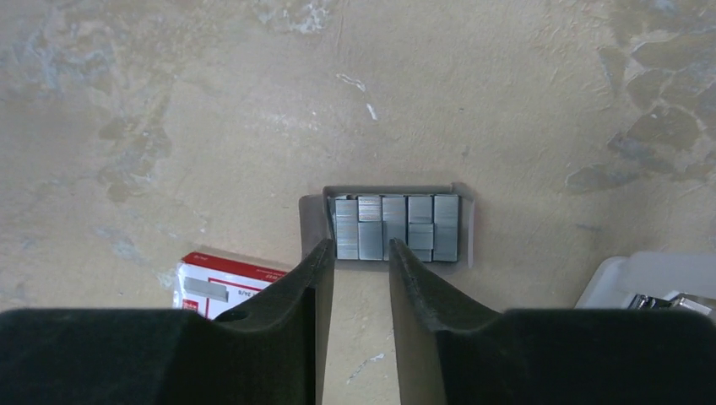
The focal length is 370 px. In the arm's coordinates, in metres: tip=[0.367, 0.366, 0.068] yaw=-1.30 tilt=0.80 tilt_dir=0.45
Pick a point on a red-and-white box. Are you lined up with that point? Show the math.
Red-and-white box: pixel (219, 282)
Where the gripper would land if lowered vertically: (377, 228)
Error right in the image: about -0.088 m
Error up in the image: about -0.032 m
Image right, in the arm's axes = (cos(yaw), sin(yaw)) = (cos(-1.30), sin(-1.30)) = (0.267, -0.964)
Image up, in the arm's axes = (-sin(yaw), cos(yaw)) = (0.964, 0.267)
Move = error right * image right + error up * image up = -0.088 * (0.267, -0.964) + (-0.032) * (0.964, 0.267) = (-0.054, 0.076) m
Target = tip + move = (0.367, 0.366) + (-0.054, 0.076) = (0.313, 0.442) m
Length of the move = sqrt((-0.054)^2 + 0.076^2) = 0.093 m
Lined up (within 0.02 m)? 0.093 >= 0.02, so no
